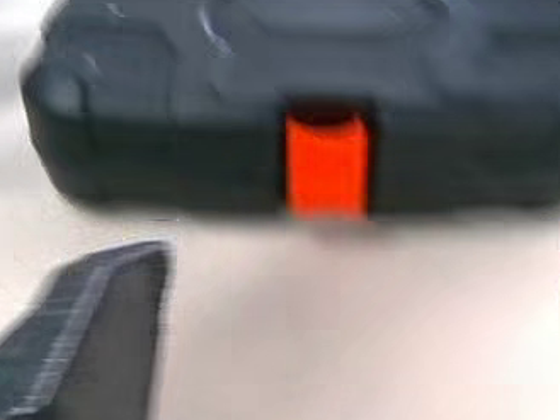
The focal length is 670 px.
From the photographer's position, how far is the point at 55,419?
6.2 centimetres

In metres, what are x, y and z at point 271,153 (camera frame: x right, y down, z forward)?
(-0.002, -0.017, 0.203)

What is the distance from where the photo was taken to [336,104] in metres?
0.196

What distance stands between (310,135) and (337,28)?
44 millimetres

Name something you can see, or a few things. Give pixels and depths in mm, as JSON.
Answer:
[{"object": "latch", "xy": [325, 164], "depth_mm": 202}]

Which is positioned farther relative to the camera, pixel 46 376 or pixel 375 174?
pixel 375 174

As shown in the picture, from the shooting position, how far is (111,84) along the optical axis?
0.674ft

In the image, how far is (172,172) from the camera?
0.210 m

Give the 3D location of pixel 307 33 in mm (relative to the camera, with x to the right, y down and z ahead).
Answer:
(9, -56, 216)

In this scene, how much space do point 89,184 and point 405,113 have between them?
10.2 centimetres

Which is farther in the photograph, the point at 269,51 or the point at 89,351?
the point at 269,51

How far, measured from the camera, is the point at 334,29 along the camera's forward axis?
8.55 inches

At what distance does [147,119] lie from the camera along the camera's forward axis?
19.8 centimetres

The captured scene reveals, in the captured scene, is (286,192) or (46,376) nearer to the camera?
(46,376)

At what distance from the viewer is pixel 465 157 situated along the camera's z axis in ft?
0.661

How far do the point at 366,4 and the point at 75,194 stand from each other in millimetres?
115

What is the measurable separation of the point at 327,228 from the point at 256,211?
0.025 m

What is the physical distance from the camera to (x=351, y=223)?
8.94 inches
